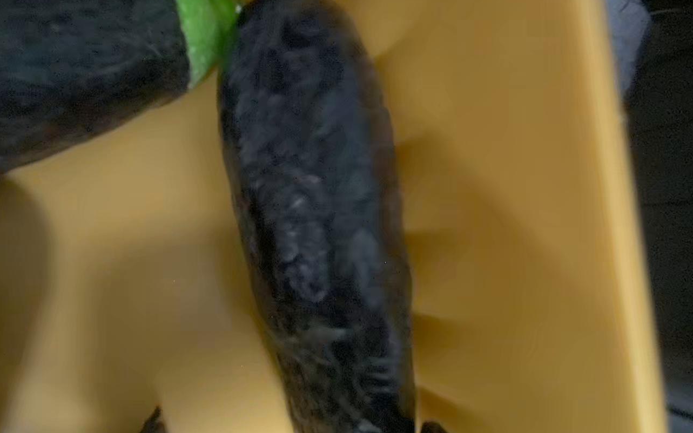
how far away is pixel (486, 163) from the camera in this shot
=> 8.2 cm
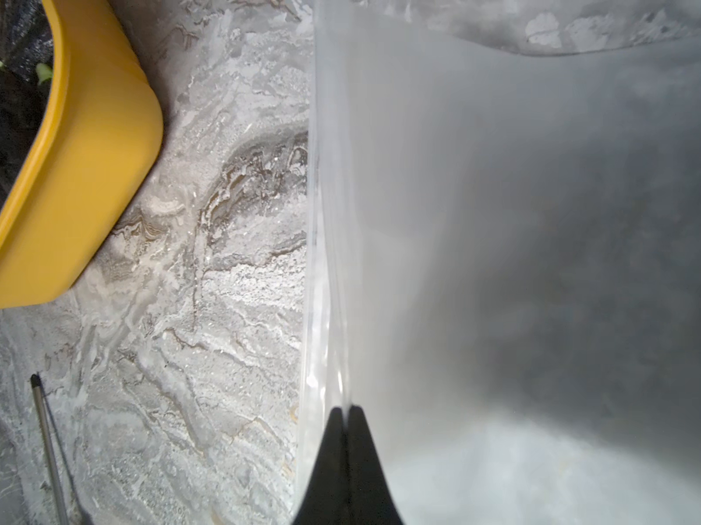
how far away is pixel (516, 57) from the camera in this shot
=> 12.7 cm
